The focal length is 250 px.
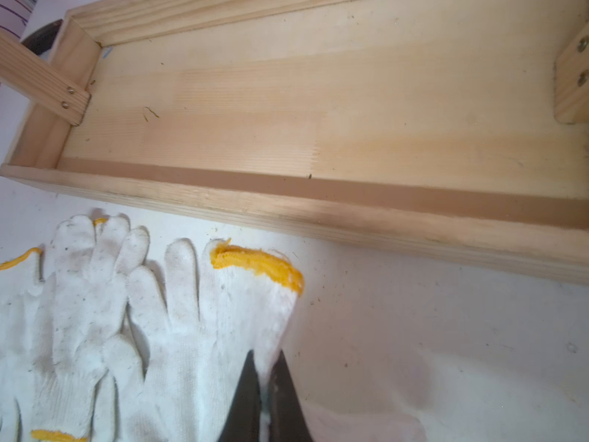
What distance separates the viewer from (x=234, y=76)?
0.27m

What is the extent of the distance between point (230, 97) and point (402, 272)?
0.762 feet

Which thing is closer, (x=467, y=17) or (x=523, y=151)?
(x=523, y=151)

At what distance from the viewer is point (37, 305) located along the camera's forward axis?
0.854ft

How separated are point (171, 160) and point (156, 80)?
12.1 centimetres

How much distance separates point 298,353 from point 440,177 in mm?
162

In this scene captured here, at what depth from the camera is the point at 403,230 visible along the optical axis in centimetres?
15.4

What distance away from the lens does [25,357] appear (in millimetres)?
245

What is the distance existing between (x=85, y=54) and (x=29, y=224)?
25.1 cm

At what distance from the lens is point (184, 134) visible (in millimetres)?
271

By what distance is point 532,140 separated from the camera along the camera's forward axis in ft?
0.61

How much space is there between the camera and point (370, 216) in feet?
0.52

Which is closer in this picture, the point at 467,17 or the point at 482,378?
the point at 482,378

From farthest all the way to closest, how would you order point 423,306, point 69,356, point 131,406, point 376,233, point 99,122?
point 99,122 → point 69,356 → point 131,406 → point 423,306 → point 376,233

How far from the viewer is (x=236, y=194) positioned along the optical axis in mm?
186

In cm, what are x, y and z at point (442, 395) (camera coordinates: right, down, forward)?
(9.2, 10.2, 16.8)

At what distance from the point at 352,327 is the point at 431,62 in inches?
8.24

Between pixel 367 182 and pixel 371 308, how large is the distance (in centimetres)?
9.1

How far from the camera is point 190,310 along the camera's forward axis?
0.22 m

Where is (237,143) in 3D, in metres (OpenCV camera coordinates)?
(-0.060, -0.074, 0.250)

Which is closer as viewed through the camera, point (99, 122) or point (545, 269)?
point (545, 269)

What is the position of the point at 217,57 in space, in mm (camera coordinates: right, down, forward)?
(-93, -181, 287)

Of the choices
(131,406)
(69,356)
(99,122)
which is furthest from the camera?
(99,122)
